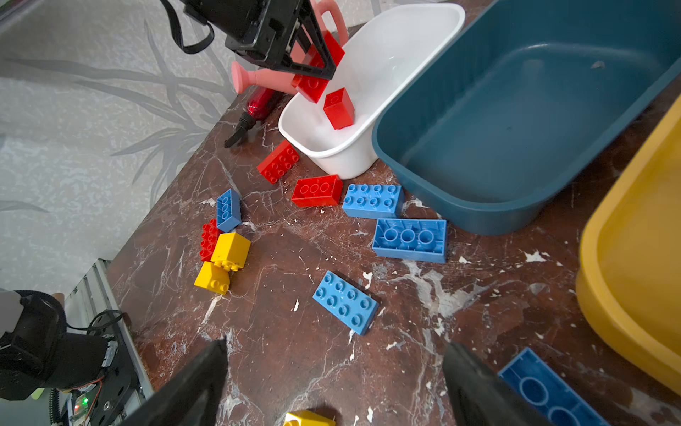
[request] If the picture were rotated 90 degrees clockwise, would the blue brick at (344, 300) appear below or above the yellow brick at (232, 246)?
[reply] below
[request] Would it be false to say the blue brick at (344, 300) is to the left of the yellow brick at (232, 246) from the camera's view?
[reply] yes
